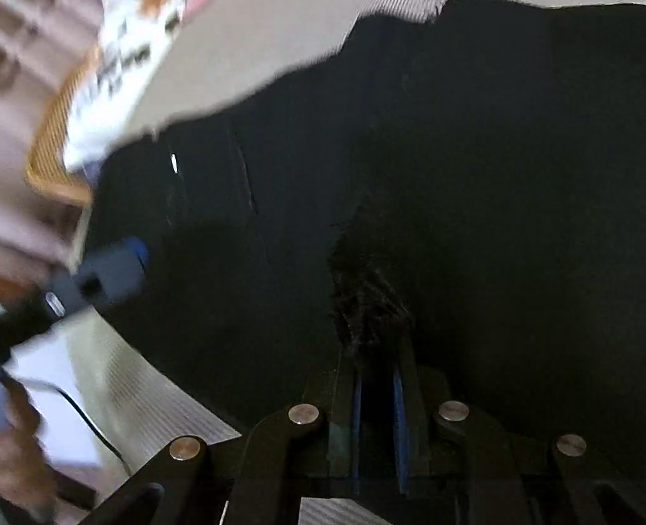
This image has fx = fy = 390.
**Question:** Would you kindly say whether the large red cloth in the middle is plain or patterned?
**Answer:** It's plain, but black rather than red

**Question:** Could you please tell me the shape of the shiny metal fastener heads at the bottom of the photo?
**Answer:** Round

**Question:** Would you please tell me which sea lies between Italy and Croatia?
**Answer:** The Adriatic Sea lies between Italy and Croatia.

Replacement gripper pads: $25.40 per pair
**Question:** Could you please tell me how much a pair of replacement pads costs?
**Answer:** $25.40 per pair

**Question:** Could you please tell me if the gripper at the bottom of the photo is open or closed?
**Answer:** The gripper looks mostly closed, with its jaws close together at the fabric.

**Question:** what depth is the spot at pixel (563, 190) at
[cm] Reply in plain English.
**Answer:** 11.1cm or so.

